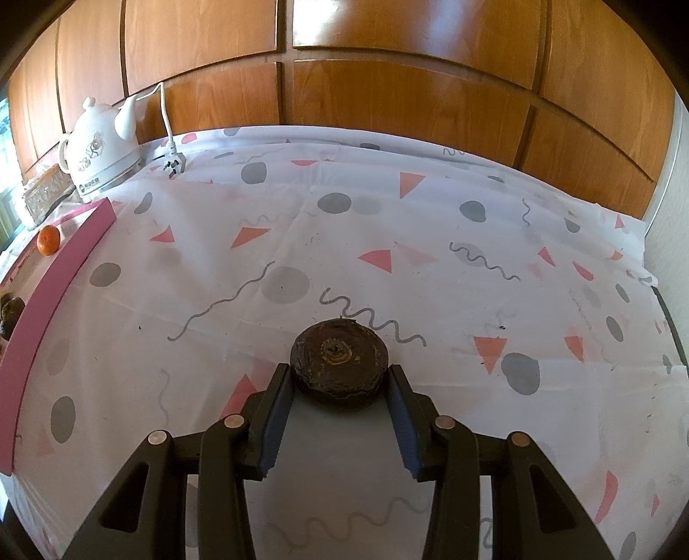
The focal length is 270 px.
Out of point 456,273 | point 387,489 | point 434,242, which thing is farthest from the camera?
point 434,242

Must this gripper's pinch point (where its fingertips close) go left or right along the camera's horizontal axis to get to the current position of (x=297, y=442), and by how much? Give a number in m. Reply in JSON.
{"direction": "left", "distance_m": 0.019}

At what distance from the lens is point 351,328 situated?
11.9cm

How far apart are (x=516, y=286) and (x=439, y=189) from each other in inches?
4.70

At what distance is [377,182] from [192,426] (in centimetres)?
24.5

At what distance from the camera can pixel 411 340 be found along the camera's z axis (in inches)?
5.51

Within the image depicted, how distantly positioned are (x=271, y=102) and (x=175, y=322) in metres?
0.375

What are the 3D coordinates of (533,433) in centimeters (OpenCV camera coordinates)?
(10.4, 7.0, 10.0)

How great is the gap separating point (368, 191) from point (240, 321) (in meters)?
0.175

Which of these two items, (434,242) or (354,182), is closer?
(434,242)

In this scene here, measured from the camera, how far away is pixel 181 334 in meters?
0.131

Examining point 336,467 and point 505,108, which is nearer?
point 336,467

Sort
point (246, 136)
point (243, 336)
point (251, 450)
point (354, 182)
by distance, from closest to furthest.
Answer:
point (251, 450), point (243, 336), point (354, 182), point (246, 136)

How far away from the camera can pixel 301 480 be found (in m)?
0.090

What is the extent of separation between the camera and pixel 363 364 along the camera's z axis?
0.107 metres

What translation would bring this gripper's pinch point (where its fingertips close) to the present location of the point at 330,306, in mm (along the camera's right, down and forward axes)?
(-6, -33, 25)

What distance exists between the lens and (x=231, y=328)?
0.138 metres

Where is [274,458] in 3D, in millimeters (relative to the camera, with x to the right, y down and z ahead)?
(-21, 52, 75)

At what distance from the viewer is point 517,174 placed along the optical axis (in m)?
0.304

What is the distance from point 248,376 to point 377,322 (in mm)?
75

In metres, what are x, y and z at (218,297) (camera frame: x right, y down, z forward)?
(-0.074, -0.002, 0.152)

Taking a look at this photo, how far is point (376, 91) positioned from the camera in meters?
0.289

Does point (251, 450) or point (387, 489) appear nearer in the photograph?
point (251, 450)

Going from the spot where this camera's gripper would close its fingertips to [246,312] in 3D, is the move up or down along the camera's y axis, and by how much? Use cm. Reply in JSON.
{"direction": "up", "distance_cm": 3.0}

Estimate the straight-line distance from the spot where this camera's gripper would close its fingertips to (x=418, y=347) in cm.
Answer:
4.4

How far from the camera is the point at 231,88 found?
11.92 inches

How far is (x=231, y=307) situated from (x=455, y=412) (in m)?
0.134
